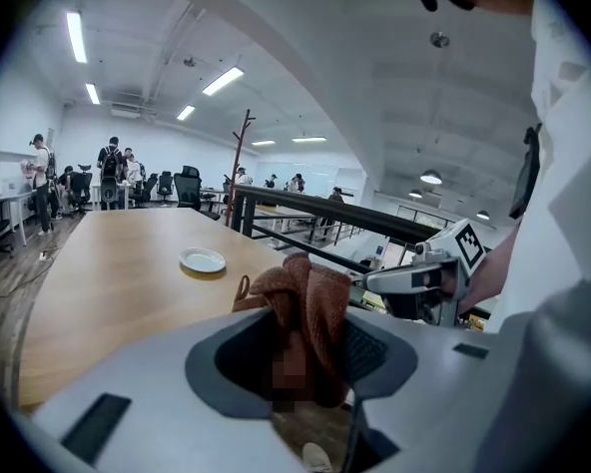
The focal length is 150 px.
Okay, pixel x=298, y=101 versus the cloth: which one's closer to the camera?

It's the cloth.

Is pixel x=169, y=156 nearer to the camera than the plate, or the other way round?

It's the plate.

